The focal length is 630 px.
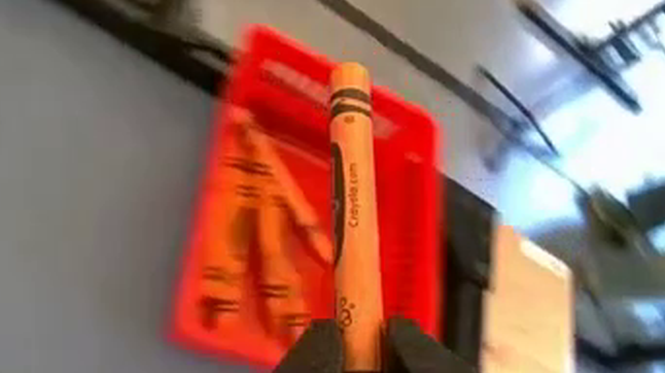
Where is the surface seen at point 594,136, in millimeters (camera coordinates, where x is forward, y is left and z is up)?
(2413, -970, 180)

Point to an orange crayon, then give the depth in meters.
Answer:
[352,208], 0.115 meters

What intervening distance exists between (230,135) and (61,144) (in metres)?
0.076

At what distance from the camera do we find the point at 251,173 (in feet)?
1.043

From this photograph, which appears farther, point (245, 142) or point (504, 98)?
point (504, 98)

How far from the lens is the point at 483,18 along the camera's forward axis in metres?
2.324

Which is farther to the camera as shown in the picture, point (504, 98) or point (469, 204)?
point (504, 98)

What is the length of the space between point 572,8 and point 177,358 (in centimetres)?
288.4

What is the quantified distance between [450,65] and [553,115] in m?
0.487

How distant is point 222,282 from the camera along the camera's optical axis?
283mm

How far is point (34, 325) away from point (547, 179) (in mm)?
2081

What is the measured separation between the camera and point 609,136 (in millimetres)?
2487

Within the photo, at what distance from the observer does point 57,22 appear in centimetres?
30.1

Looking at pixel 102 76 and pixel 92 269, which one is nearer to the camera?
pixel 92 269

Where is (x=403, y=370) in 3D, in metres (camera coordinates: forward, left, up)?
(0.085, -0.010, -0.025)

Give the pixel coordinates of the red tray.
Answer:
(300, 313)

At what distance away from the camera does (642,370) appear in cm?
191.4

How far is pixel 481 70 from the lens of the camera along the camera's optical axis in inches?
85.62

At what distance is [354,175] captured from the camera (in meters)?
0.119
